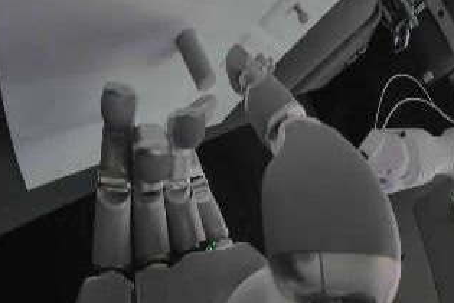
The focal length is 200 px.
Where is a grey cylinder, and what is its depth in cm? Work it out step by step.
Pixel: (189, 46)
Endpoints: (183, 32), (209, 87)
Size in pixels = √((209 − 183)² + (87 − 32)²) = 61 px
True size ≈ 4.1 cm
Depth = focal length × true size ÷ size in pixels = 200 × 4.1 ÷ 61 = 13.4 cm
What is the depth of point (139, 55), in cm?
12.3
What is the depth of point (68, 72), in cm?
8.8
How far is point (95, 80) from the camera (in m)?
0.11
